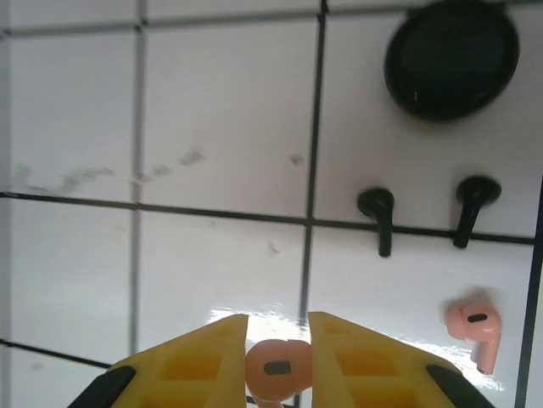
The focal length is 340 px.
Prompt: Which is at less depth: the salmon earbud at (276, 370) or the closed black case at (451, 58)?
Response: The salmon earbud.

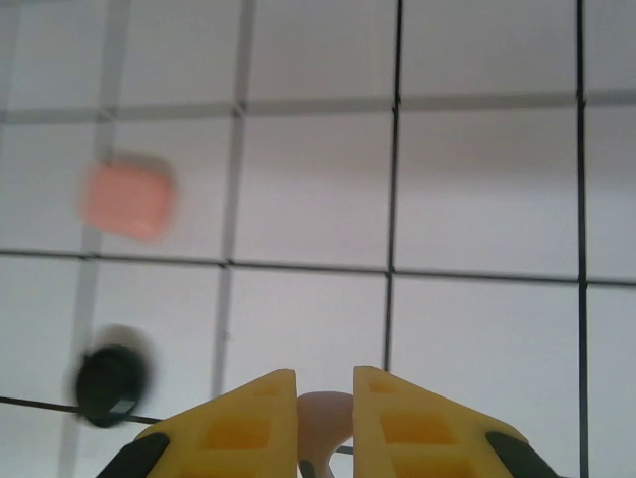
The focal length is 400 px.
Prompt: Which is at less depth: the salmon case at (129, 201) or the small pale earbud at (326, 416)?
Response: The small pale earbud.

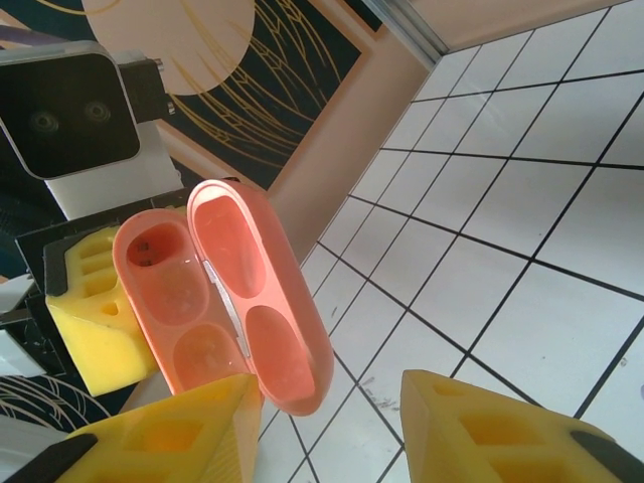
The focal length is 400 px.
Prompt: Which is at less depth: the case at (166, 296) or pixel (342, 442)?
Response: The case at (166, 296).

